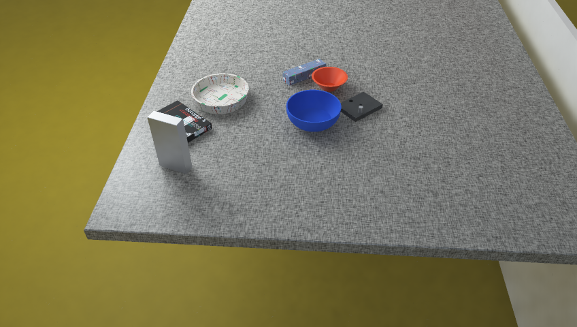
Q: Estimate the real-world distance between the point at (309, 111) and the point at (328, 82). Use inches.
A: about 5.0 inches
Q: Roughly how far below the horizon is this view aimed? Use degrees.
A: about 44°
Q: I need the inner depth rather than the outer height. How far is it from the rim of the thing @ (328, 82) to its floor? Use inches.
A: about 1.1 inches
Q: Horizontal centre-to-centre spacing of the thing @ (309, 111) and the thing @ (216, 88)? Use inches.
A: about 9.2 inches
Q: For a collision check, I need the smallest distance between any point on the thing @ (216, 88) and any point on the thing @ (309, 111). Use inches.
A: about 4.2 inches
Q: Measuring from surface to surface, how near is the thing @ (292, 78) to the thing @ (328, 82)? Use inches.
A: about 0.7 inches
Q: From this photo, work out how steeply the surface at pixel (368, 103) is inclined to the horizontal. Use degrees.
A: about 0°
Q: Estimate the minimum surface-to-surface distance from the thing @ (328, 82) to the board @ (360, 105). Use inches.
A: about 1.5 inches
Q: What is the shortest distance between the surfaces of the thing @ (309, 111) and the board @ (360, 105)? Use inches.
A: about 0.7 inches
